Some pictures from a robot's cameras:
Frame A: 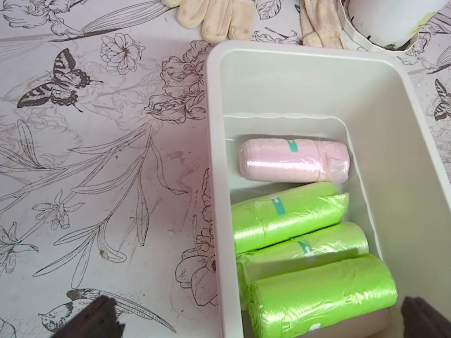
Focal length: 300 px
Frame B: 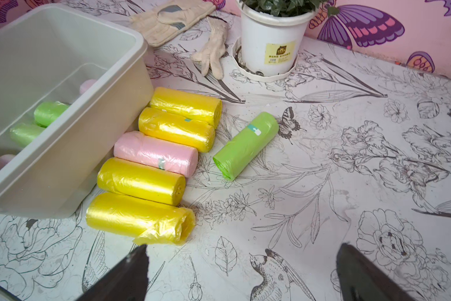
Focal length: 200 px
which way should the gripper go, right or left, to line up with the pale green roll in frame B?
left
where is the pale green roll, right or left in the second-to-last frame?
right
